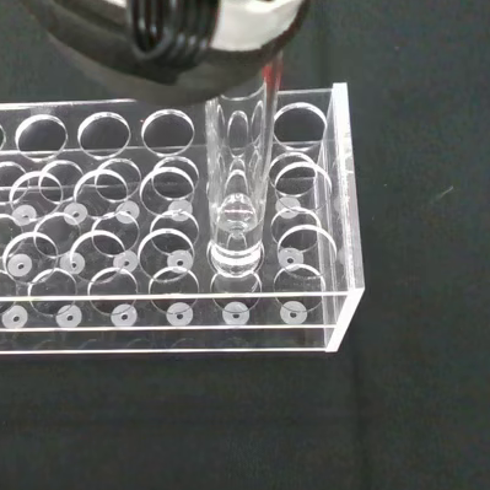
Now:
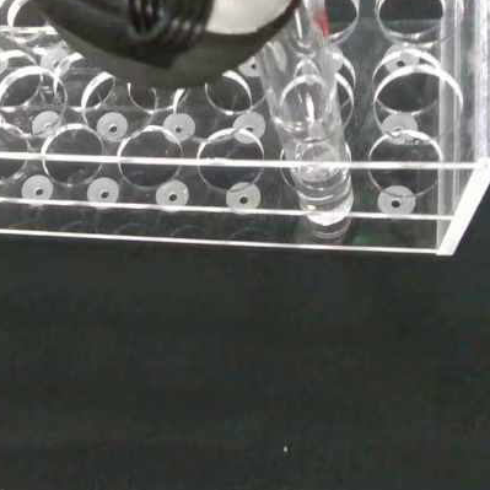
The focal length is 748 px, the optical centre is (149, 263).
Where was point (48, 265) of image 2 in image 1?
out of view
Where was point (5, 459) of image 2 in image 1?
out of view
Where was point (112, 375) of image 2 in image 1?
[47, 487]
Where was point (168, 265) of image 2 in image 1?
[96, 396]
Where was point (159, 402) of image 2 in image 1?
out of view
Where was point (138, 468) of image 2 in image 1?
out of view
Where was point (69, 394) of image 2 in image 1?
out of view
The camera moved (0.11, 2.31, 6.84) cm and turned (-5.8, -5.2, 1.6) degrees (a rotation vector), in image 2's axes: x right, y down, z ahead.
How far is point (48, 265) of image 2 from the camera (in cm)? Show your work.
In image 1: out of view, so can't triangulate
Depth by eye ~ 25.8 cm
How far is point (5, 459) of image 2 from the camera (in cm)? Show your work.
In image 1: out of view, so can't triangulate
Depth by eye ~ 24.1 cm
